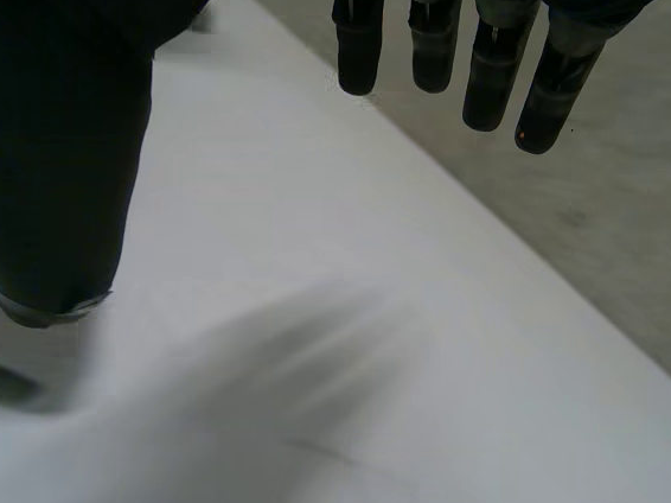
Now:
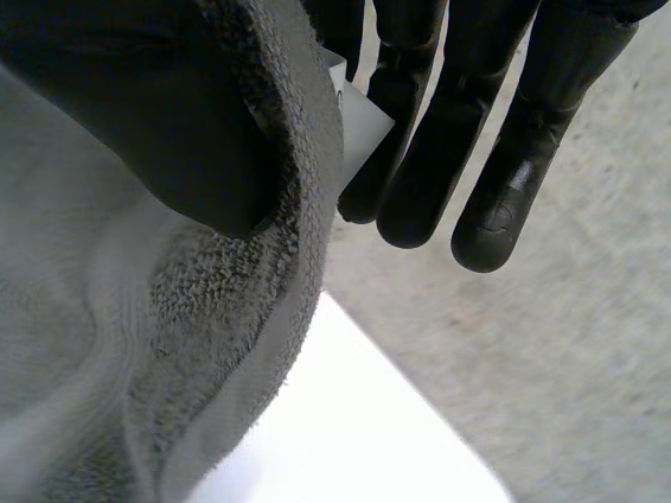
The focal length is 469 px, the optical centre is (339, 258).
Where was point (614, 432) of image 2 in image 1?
out of view
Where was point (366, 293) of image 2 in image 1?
[614, 281]
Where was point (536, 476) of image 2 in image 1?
out of view
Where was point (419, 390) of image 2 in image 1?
out of view
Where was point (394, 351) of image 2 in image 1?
[649, 344]
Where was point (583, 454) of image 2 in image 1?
out of view
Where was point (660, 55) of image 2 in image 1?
out of view
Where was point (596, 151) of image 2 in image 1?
out of view
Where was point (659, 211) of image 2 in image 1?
out of view
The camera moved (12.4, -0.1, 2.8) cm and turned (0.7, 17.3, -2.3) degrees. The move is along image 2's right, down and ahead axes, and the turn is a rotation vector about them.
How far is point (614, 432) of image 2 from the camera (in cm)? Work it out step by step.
Match in image 1: out of view, so can't triangulate
Depth by eye ≈ 57.7 cm
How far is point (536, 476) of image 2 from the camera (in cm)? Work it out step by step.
Match in image 1: out of view, so can't triangulate
Depth by eye ≈ 62.1 cm
